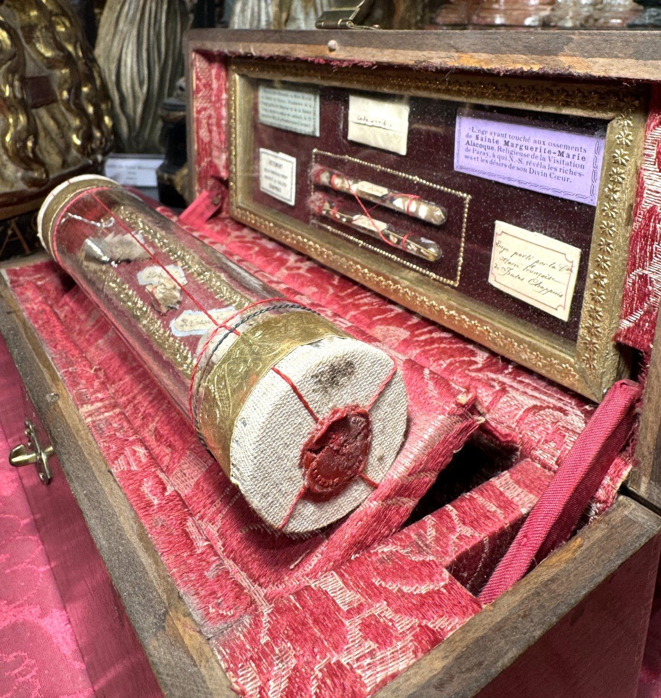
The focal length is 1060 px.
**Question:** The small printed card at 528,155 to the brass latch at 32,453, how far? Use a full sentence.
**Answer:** Going straight from the small printed card at 528,155 to the brass latch at 32,453 covers 185 millimeters.

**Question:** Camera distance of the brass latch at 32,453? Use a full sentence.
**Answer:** Looking through the camera, the brass latch at 32,453 is about 348 millimeters away.

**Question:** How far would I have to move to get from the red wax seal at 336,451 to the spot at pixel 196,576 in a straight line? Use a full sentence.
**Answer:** The Euclidean distance from the red wax seal at 336,451 to the spot at pixel 196,576 measures 48 millimeters.

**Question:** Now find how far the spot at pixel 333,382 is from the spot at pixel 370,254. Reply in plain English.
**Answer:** Straight-line distance, the spot at pixel 370,254 to the spot at pixel 333,382: 123 millimeters.

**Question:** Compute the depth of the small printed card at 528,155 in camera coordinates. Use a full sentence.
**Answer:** The depth of the small printed card at 528,155 is 300 millimeters.

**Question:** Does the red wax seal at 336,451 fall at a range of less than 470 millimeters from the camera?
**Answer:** Yes.

